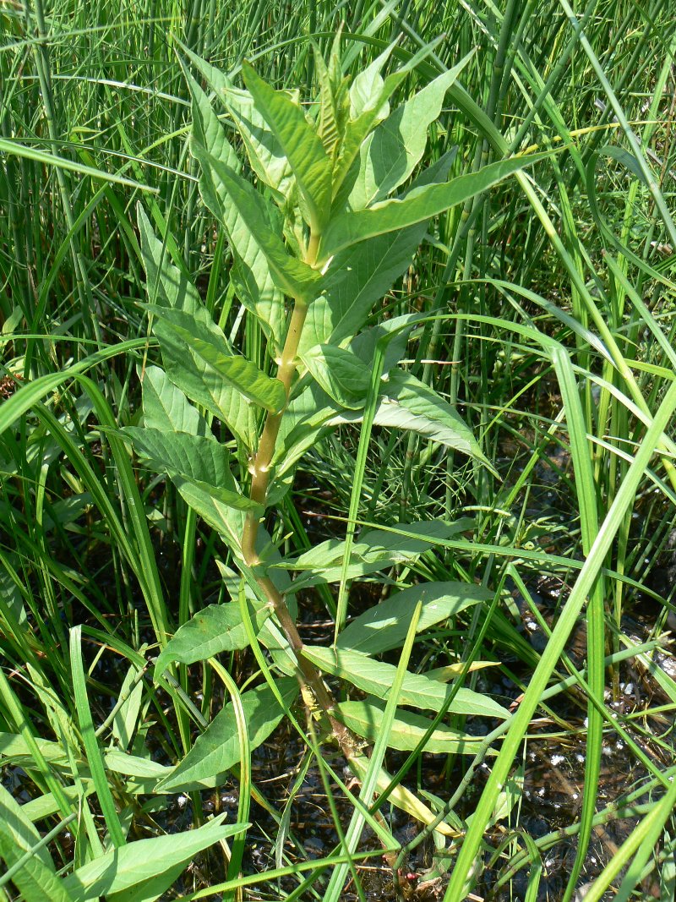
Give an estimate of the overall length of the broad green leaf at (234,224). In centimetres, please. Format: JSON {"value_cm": 16.3}
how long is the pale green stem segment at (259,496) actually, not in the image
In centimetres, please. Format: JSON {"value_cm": 31.3}
